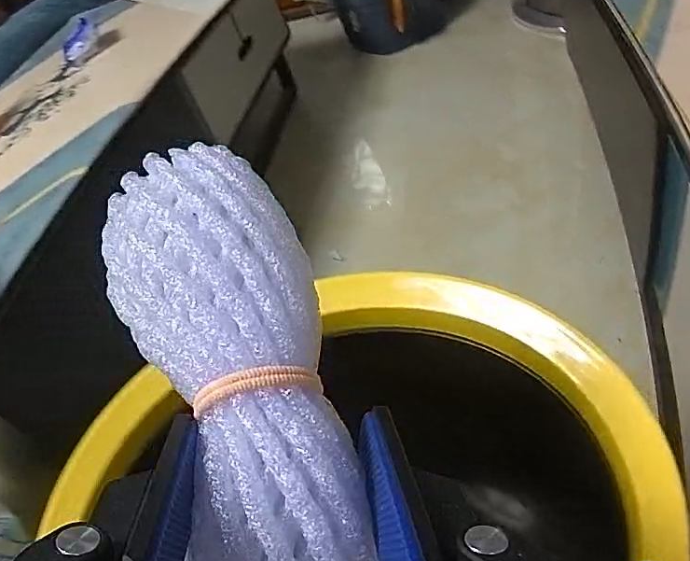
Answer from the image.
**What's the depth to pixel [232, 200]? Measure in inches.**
It's about 5.2 in away.

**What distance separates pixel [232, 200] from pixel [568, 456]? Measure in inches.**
7.4 in

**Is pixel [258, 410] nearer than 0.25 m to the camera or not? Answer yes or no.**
Yes

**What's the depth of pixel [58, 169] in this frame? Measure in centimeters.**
Roughly 71.1 cm.

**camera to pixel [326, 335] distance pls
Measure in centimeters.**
It's roughly 28.5 cm from the lens.

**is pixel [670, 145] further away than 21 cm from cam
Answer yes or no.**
Yes

